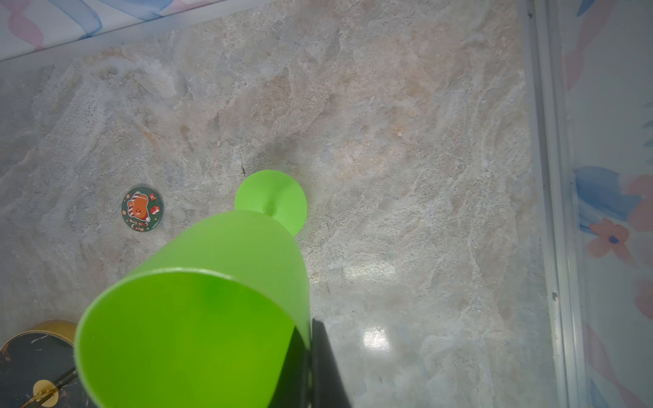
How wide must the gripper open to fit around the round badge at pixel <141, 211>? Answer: 1.9 inches
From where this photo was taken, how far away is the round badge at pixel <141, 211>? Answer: 10.5 inches
